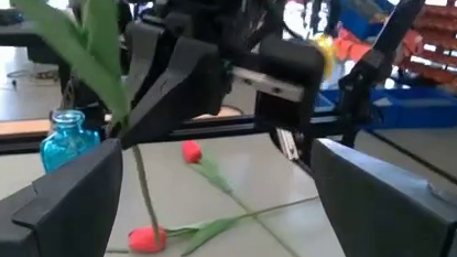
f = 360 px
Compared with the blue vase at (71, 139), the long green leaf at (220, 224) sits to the right in the photo.
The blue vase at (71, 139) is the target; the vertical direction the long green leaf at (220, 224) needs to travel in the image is up.
